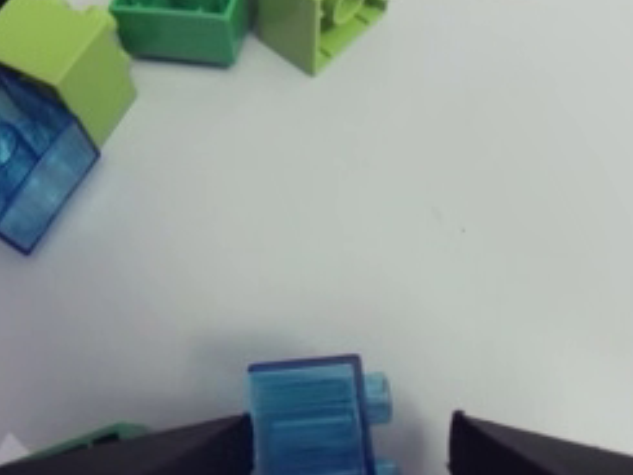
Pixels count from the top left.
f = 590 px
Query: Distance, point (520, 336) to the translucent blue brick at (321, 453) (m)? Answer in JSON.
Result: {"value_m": 0.060}
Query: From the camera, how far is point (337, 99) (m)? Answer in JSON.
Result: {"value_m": 0.148}
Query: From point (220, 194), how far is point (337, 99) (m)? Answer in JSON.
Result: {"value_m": 0.039}
